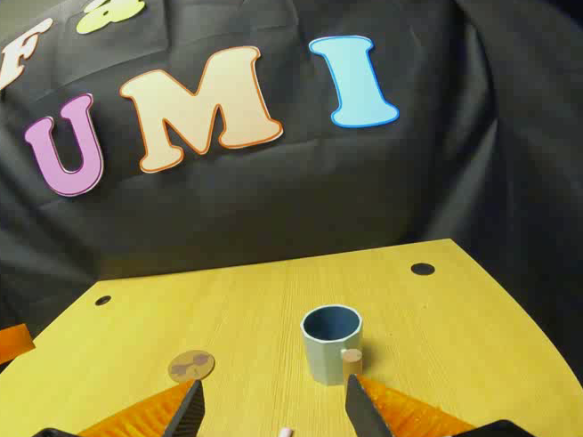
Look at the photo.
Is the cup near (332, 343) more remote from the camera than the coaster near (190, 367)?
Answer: Nope.
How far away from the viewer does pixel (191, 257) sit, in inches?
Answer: Approximately 28.8 in.
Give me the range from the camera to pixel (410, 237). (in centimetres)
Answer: Approximately 72.1 cm.
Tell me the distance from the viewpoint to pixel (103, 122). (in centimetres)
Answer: Approximately 58.4 cm.
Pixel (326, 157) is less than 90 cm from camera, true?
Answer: Yep.
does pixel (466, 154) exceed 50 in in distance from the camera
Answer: Nope.
